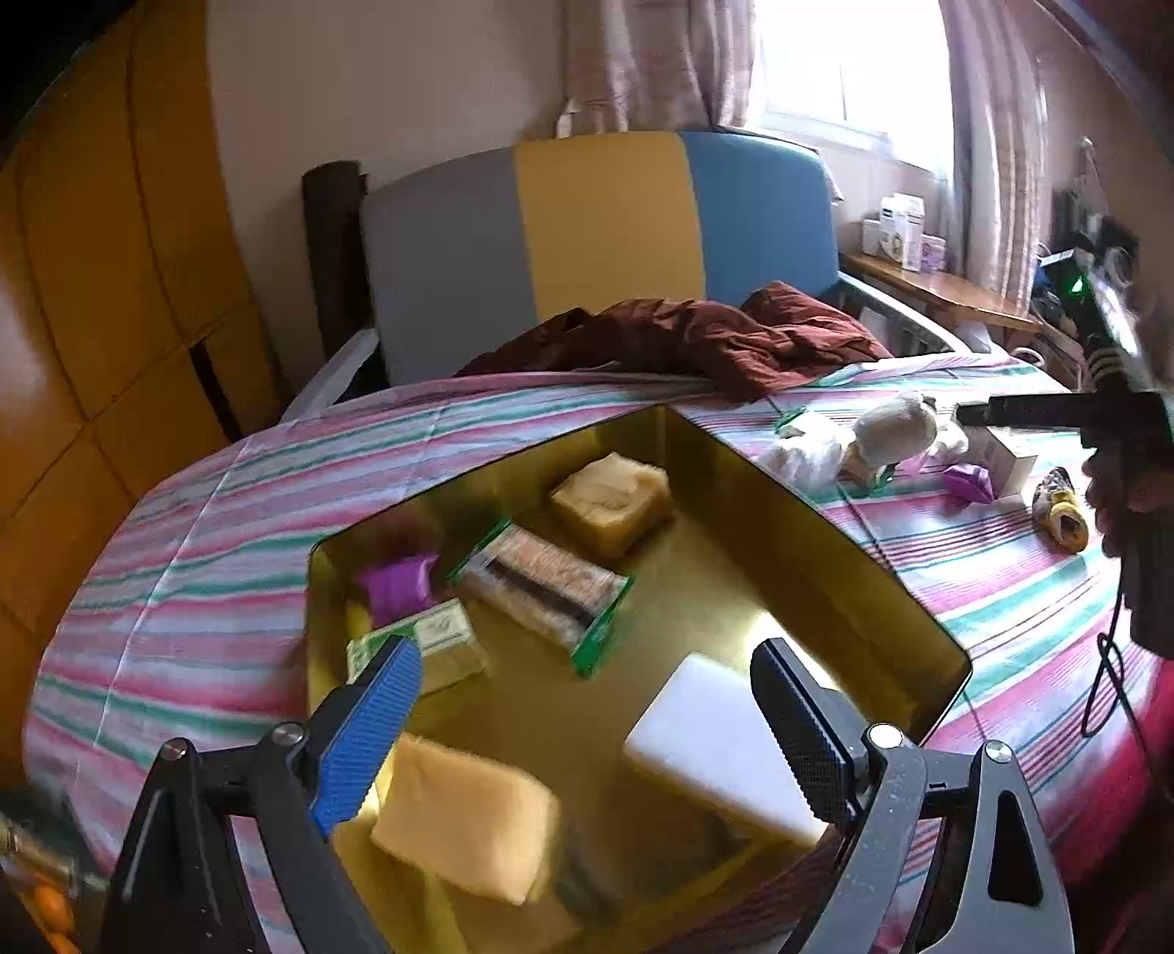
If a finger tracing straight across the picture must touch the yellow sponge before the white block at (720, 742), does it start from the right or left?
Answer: left
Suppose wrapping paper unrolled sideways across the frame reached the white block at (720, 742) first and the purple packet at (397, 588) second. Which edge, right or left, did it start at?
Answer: right
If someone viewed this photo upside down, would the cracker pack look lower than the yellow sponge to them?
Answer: yes
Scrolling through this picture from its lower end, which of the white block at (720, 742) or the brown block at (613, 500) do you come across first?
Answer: the white block
